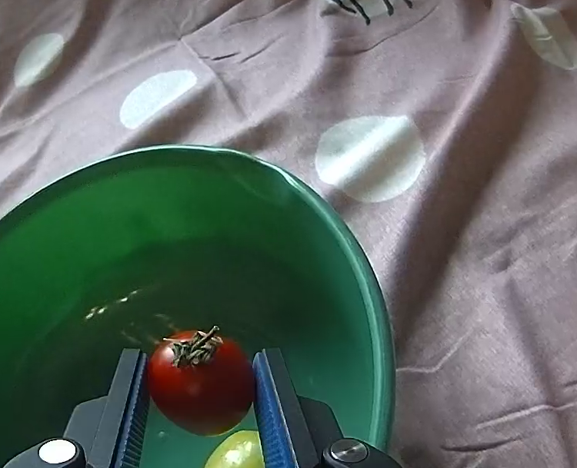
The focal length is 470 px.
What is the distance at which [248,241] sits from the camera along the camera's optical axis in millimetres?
211

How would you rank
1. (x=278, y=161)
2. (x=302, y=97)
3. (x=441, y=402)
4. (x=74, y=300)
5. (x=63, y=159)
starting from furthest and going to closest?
(x=63, y=159)
(x=302, y=97)
(x=278, y=161)
(x=74, y=300)
(x=441, y=402)

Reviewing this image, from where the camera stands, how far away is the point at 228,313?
22.0cm

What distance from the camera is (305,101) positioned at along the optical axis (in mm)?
301

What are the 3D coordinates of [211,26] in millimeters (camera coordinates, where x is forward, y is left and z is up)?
(399, 64, 189)

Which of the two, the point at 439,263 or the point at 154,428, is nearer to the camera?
the point at 154,428

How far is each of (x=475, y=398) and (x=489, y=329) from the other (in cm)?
3.2

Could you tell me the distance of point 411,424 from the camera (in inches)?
7.01

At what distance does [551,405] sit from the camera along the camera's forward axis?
0.16m

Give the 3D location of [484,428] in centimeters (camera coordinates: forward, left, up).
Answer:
(16.9, -8.2, -7.6)

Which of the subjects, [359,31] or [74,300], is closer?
[74,300]

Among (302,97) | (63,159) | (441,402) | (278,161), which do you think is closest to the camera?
(441,402)

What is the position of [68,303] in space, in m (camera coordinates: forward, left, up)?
(0.230, 0.115, -0.037)

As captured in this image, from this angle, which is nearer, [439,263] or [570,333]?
[570,333]

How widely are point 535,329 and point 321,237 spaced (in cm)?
11.2

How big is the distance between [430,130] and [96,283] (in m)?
0.21

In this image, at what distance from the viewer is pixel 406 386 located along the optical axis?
0.621 feet

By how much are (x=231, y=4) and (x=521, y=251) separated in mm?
332

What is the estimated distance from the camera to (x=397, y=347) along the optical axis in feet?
0.66

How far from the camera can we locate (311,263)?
0.595 ft

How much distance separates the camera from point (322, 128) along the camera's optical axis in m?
0.29

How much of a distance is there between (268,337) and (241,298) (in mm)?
24

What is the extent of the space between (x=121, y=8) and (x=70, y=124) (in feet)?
0.48
